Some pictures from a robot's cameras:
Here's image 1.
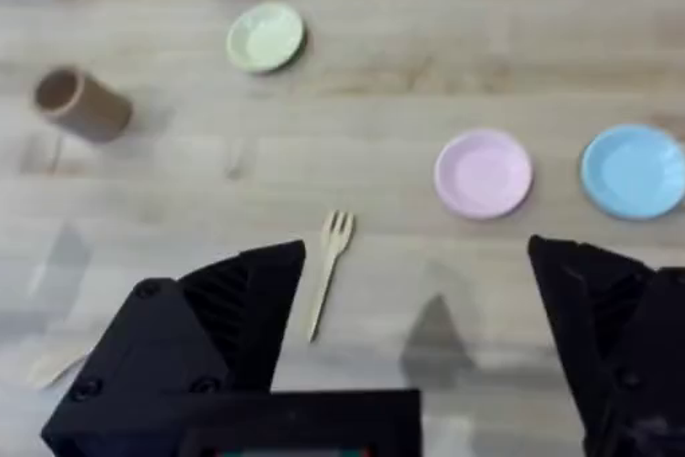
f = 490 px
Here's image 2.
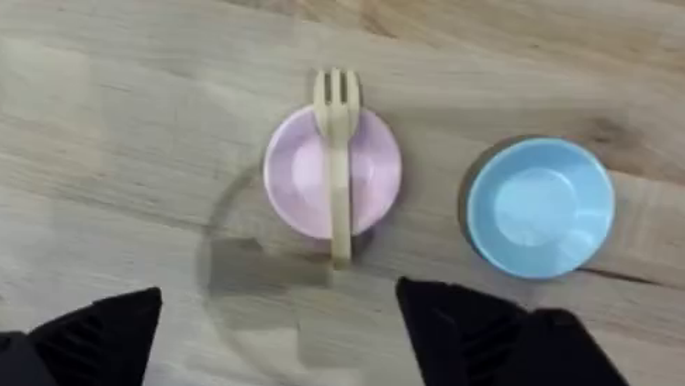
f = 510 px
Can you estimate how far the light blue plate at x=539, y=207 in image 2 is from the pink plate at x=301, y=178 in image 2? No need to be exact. 14 cm
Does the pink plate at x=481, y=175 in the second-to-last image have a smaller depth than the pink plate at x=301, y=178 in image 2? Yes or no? No
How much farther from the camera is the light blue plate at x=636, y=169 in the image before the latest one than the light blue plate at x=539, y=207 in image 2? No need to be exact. 9 cm
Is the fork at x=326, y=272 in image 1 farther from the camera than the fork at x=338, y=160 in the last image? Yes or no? Yes
